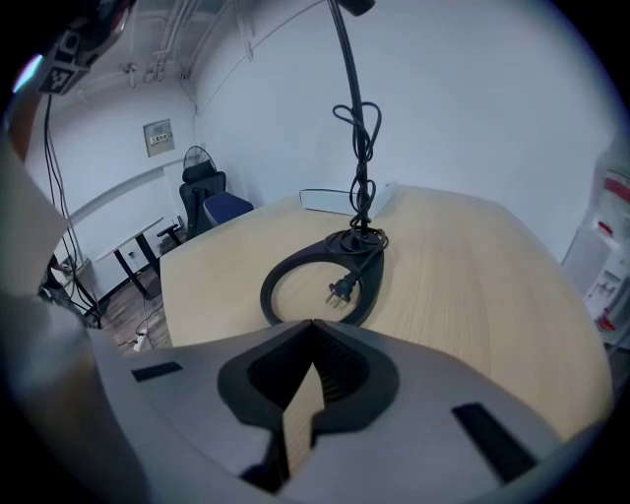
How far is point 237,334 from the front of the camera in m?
0.15

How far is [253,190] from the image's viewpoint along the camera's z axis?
1590mm

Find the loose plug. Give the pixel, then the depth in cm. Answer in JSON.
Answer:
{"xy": [342, 288], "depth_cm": 17.1}

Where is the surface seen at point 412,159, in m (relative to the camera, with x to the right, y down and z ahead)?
(0.499, -0.456, 0.621)

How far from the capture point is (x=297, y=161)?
3.490 ft

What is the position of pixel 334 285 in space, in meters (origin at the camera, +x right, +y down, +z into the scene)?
(0.022, 0.046, 0.178)

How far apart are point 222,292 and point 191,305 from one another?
0.06m

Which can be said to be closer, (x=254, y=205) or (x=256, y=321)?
(x=256, y=321)

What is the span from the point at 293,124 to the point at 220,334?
126.6 cm

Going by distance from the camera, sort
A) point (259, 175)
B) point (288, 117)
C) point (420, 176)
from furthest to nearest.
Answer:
point (259, 175) → point (288, 117) → point (420, 176)

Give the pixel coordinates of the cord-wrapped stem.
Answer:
(357, 115)

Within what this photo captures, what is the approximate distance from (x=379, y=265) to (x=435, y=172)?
760 millimetres

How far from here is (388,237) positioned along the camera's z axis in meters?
0.28

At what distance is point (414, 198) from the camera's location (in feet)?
1.62

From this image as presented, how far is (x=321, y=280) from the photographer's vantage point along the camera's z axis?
0.668ft

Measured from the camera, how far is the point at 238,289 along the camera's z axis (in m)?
0.21

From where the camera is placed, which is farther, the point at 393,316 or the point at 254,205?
the point at 254,205

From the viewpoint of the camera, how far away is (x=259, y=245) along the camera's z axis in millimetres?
316
